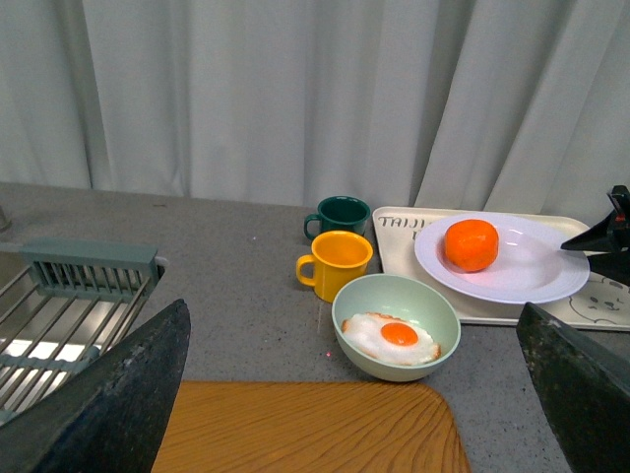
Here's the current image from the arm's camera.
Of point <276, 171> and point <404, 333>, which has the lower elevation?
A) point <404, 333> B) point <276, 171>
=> A
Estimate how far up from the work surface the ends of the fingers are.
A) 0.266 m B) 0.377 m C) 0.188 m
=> A
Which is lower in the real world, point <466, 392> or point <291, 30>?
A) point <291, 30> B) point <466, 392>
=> B
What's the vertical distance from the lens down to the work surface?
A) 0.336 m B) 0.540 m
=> A
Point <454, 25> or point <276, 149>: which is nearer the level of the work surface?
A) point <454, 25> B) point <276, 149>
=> B
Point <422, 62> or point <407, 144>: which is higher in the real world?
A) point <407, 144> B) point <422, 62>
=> B
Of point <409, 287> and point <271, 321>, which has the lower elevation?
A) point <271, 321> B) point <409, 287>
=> A
